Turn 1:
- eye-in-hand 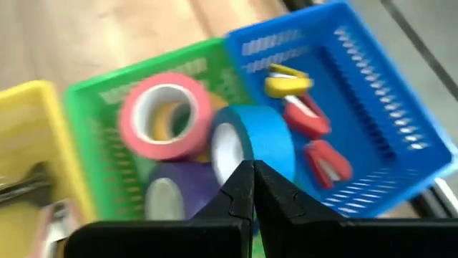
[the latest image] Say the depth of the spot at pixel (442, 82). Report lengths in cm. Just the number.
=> 119.8
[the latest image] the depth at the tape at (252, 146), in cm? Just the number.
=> 11.1
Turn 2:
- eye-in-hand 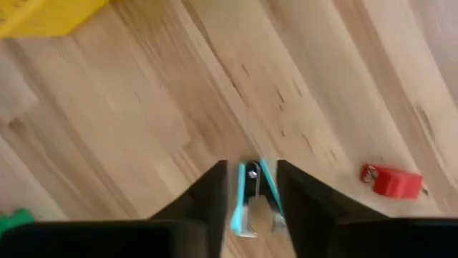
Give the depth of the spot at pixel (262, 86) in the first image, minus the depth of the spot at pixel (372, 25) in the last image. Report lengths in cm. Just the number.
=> 5.2
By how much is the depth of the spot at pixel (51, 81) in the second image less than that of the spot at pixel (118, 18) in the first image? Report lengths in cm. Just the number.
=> 5.6
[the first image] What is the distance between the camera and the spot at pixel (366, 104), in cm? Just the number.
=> 20.2
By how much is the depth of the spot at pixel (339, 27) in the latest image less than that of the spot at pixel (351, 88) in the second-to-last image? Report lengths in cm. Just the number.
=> 4.6
